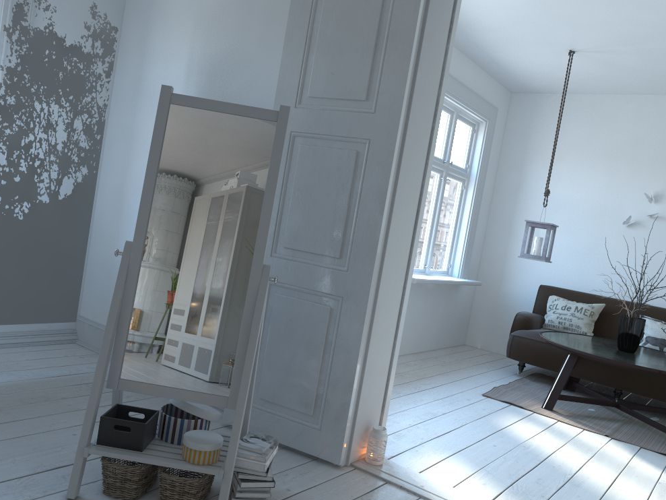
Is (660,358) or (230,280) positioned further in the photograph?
(660,358)

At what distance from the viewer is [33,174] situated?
3.16 meters

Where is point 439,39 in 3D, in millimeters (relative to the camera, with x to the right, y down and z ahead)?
(492, -972, 2770)

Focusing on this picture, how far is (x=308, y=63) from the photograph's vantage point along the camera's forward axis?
2833 millimetres

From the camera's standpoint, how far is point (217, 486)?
2332 mm

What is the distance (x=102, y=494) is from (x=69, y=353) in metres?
1.87

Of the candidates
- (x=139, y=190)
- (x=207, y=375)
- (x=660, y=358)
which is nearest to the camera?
(x=207, y=375)

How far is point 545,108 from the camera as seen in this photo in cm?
630

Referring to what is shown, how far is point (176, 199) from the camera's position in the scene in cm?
223

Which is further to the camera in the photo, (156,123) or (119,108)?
(119,108)

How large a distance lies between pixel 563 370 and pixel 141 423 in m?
3.31

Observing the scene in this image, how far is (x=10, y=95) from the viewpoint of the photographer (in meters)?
3.01

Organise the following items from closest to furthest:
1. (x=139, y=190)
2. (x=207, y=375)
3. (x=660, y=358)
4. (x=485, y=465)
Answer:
(x=207, y=375), (x=485, y=465), (x=139, y=190), (x=660, y=358)

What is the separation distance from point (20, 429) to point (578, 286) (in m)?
5.15

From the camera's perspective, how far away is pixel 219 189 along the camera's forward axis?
7.32 feet

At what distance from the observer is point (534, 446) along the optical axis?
3479 millimetres

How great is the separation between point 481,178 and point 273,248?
3.75 meters

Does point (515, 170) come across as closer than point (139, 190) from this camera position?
No

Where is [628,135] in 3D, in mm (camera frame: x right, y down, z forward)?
(2878, -1117, 5813)

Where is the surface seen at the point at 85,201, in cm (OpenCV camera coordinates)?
(-141, -27, 342)

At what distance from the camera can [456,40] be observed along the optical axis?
203 inches

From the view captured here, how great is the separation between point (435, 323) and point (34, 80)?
4.15 m

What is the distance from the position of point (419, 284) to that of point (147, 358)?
11.9 feet
